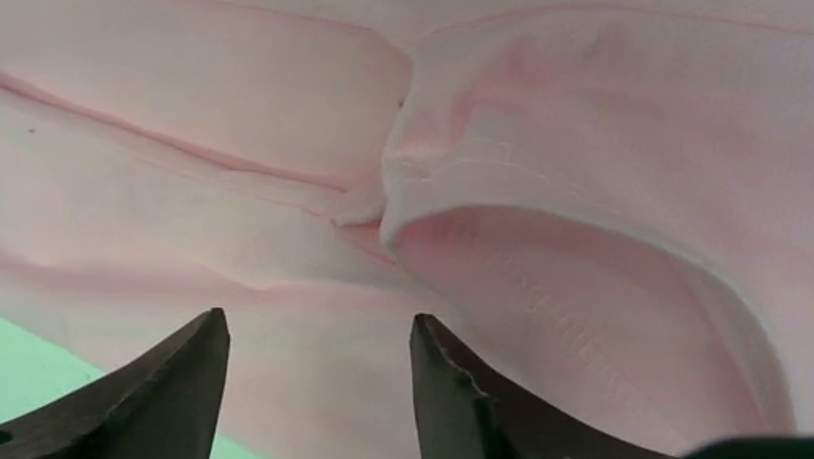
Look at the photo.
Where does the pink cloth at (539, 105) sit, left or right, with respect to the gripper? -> right
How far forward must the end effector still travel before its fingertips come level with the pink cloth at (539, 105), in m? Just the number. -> 0.053
